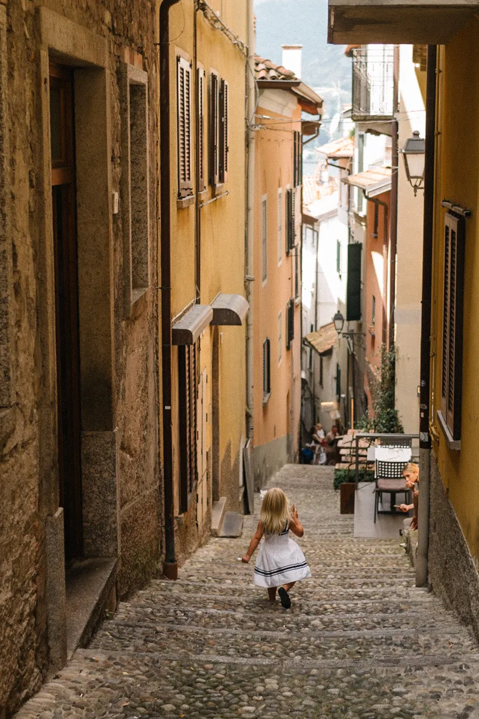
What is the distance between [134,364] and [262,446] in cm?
1233

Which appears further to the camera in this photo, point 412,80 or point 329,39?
point 412,80

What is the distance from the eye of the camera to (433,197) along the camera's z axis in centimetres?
997

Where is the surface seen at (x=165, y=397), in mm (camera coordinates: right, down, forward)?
(-586, 296, 8730)

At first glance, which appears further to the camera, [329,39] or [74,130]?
[329,39]

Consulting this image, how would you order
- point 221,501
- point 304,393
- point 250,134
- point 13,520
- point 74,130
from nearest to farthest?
point 13,520
point 74,130
point 221,501
point 250,134
point 304,393

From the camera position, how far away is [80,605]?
625 centimetres

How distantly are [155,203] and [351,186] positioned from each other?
77.7 feet

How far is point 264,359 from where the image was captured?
20.5 metres

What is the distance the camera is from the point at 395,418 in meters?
16.2

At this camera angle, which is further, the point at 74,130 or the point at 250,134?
the point at 250,134

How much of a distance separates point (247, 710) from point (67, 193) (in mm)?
3151

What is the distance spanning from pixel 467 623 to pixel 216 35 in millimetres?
8196

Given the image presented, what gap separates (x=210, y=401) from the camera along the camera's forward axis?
12951 mm

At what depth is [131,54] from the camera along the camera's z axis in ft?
25.0

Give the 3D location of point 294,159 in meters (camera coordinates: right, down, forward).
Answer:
(1.24, -4.50, 24.54)

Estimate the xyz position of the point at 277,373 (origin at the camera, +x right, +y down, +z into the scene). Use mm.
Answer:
(788, 292, 22648)

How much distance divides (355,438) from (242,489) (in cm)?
287

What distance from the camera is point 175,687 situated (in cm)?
563

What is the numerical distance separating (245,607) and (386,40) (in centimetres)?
434

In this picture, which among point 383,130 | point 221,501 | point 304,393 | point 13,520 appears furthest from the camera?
point 304,393

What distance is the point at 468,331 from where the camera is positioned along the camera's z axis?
24.6ft

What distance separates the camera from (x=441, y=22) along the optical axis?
7.36m
